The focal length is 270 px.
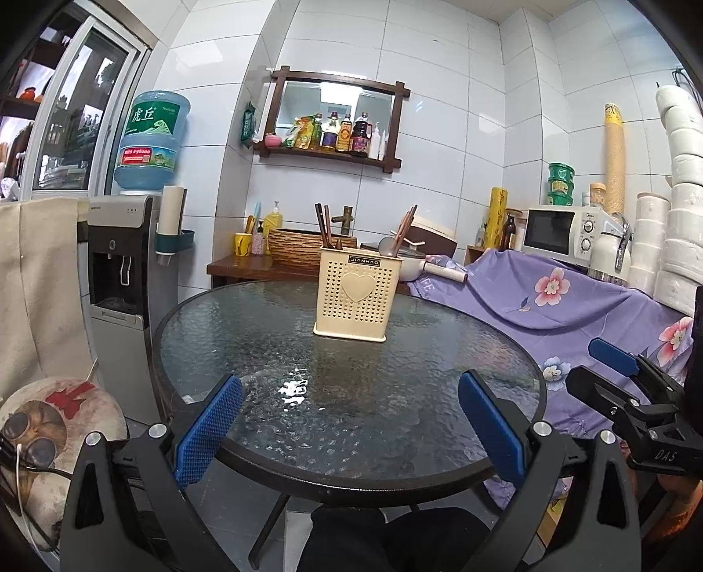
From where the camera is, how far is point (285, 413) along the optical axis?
10.54 inches

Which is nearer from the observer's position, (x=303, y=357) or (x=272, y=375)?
(x=272, y=375)

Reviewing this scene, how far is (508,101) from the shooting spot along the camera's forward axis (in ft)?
4.018

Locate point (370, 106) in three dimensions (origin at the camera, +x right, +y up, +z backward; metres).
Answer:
(0.109, 1.064, -1.246)

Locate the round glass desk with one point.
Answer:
(264, 334)

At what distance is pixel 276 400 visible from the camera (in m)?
0.287

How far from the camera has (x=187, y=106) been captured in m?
0.717

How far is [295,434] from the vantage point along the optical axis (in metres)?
0.237

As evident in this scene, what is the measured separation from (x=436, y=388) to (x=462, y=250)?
1.348 metres

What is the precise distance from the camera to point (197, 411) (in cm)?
8.0

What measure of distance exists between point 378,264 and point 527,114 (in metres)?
1.578

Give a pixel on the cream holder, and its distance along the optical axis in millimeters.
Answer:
[354, 298], 468 millimeters

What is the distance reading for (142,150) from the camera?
0.622 metres

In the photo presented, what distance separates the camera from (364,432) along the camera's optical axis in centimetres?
25.6

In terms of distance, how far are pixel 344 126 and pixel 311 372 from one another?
1278mm

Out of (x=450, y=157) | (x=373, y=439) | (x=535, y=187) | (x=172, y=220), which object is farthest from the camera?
(x=450, y=157)

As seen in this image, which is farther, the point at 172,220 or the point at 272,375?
the point at 172,220

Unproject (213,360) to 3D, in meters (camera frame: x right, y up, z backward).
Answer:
(-0.194, -0.091, -0.338)

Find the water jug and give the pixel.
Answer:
(151,140)

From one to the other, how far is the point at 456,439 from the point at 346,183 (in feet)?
4.406
